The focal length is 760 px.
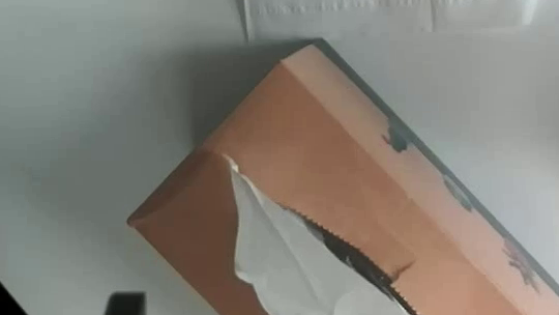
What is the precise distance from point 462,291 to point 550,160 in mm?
135

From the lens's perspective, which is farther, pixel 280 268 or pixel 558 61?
pixel 558 61

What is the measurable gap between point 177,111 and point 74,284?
0.517 feet

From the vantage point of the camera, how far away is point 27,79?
514 mm

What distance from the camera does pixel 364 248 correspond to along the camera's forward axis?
14.21 inches

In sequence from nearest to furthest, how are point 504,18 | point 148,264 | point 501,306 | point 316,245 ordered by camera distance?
point 316,245
point 501,306
point 504,18
point 148,264

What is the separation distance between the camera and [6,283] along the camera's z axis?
0.560 metres

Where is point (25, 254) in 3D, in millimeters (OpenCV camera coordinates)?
(-190, 72, 549)

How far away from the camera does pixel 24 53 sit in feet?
1.672

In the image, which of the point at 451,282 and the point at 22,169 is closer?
the point at 451,282

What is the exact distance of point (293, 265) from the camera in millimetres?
279

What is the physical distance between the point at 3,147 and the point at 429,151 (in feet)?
0.961

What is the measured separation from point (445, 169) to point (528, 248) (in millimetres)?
72

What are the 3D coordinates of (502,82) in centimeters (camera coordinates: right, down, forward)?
(12.5, -4.1, 45.2)

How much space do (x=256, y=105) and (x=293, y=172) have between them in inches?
1.41

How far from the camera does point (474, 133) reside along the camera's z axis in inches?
18.20

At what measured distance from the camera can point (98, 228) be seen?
0.530 meters

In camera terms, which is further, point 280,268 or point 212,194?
point 212,194

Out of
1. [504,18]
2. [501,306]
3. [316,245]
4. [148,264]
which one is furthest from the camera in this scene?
[148,264]

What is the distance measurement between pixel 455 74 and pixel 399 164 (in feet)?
0.344

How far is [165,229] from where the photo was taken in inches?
14.90

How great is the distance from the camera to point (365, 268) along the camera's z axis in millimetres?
364

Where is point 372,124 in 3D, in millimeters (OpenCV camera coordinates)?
(46, -16, 392)
